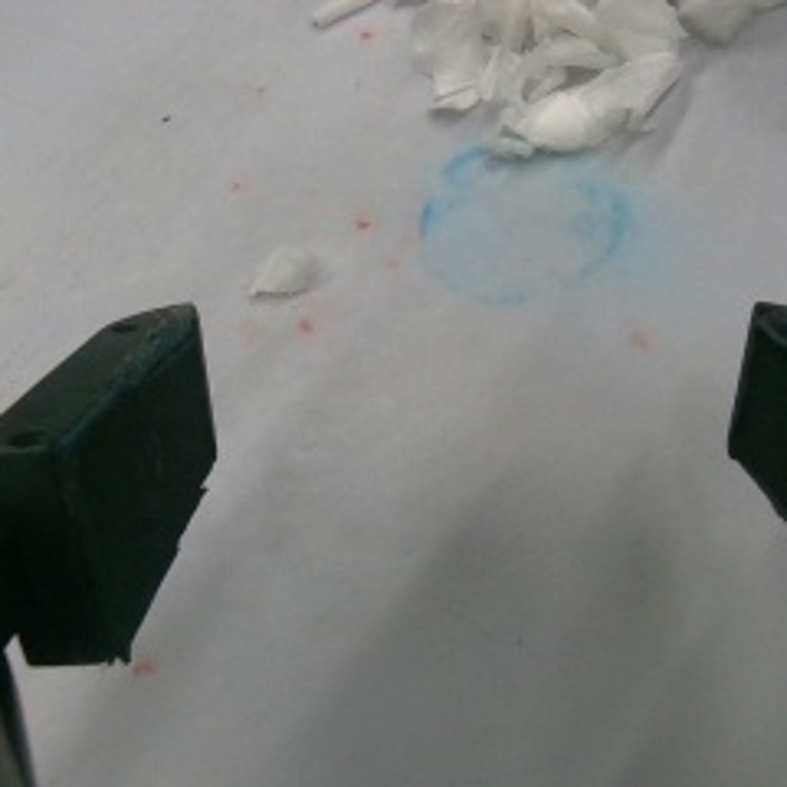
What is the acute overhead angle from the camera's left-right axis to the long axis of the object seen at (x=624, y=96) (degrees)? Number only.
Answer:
26
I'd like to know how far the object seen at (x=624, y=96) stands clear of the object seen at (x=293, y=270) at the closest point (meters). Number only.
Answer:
0.048
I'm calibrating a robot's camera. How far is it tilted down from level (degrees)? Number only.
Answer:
56
